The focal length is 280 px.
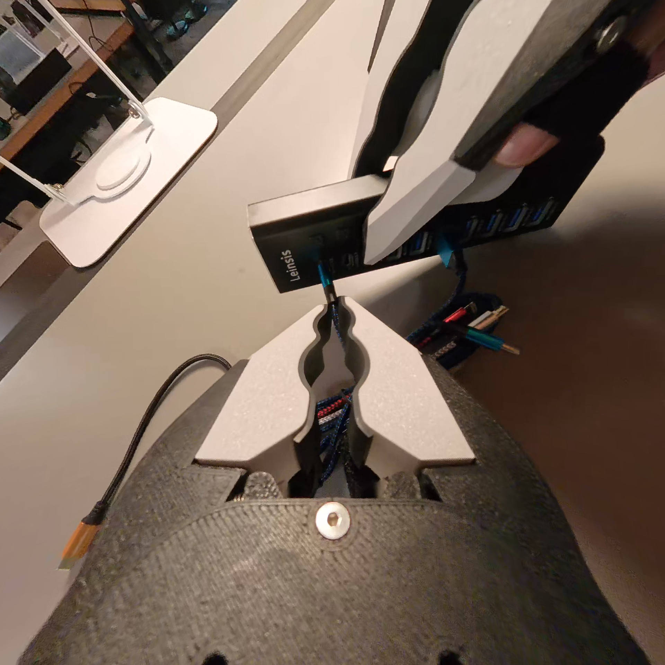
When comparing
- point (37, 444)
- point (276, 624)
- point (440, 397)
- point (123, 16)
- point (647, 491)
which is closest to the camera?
point (276, 624)

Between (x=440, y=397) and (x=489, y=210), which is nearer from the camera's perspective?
(x=440, y=397)

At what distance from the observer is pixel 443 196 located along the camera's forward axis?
0.341 feet

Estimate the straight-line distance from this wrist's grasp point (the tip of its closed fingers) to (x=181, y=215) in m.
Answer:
0.22

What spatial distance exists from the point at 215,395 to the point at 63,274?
13.66 inches

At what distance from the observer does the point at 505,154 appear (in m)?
0.09

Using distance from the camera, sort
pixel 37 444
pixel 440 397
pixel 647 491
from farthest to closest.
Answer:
pixel 37 444 > pixel 647 491 > pixel 440 397

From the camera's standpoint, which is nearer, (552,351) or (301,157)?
(552,351)

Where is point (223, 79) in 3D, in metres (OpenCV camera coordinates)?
(-0.135, -0.314, 0.346)

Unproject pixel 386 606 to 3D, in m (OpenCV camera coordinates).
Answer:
(0.008, 0.040, 0.041)

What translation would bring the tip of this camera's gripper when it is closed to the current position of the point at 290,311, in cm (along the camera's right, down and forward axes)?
(-3.0, 0.1, 5.1)

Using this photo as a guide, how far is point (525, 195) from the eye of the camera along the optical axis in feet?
0.46

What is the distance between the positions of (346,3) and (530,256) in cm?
38.1

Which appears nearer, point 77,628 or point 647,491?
point 77,628

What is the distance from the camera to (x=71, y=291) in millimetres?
287

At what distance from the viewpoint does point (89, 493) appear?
0.654ft

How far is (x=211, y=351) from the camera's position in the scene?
212mm

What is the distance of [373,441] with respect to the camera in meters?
0.07

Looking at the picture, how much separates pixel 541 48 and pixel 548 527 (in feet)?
0.35

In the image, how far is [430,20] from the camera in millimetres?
97

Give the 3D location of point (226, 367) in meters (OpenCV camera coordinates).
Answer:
(-0.075, 0.025, 0.198)

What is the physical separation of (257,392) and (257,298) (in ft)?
0.48

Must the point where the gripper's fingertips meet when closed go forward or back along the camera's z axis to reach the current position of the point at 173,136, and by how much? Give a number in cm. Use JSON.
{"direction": "forward", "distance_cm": 17.3}

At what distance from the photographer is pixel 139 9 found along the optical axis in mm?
1184

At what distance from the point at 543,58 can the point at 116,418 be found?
0.967 feet

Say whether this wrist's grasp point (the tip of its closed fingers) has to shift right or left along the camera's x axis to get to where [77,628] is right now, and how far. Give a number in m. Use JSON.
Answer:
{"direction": "left", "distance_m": 0.038}
